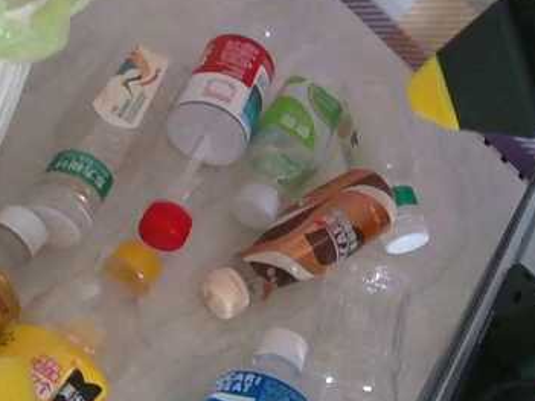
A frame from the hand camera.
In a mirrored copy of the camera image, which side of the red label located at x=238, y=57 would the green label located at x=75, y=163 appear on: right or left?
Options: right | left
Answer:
right
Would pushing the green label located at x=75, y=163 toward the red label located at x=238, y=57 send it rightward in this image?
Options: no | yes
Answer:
yes
